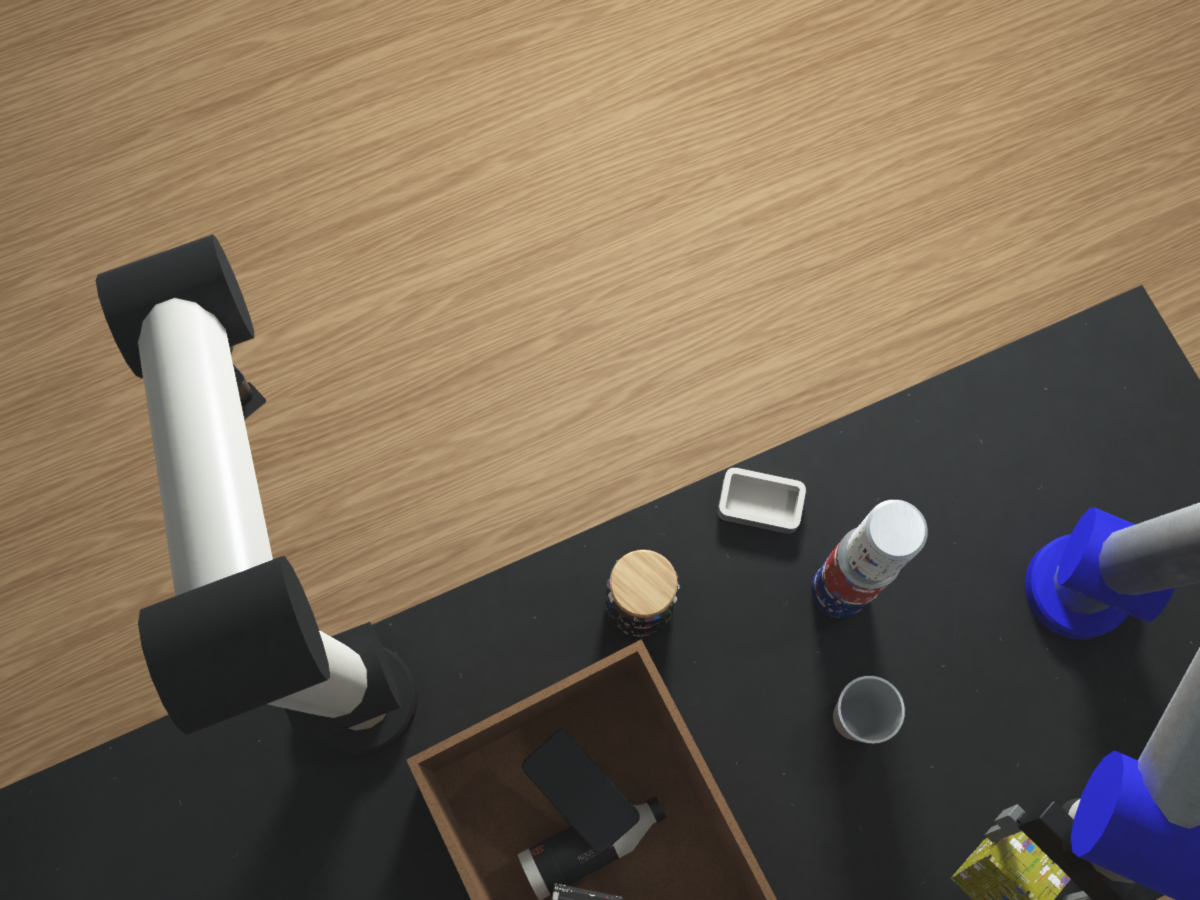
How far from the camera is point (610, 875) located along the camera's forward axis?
169.8 centimetres

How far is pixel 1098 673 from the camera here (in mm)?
1773

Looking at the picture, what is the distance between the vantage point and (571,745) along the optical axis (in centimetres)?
164.1

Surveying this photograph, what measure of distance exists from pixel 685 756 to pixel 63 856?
77.3cm

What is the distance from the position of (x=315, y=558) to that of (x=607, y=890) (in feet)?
4.157

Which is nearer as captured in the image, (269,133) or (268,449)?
(268,449)

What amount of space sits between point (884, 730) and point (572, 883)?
16.67 inches

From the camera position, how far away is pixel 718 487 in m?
1.839

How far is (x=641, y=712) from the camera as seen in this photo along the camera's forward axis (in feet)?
5.752

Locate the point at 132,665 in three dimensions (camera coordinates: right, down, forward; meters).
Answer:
(-0.913, 0.421, 2.713)

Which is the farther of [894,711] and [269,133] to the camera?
[269,133]

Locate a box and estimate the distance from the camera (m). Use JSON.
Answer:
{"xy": [1010, 871], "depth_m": 1.482}

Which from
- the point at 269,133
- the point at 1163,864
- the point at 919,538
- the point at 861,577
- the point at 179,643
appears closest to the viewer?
the point at 179,643

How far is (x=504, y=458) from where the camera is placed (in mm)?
2835

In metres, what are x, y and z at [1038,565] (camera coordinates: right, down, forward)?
(0.561, 0.148, 1.776)

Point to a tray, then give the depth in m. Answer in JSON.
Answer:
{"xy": [761, 500], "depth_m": 1.831}

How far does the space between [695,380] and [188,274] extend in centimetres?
170.5

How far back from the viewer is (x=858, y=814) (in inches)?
67.83

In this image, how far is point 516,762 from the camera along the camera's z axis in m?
1.735
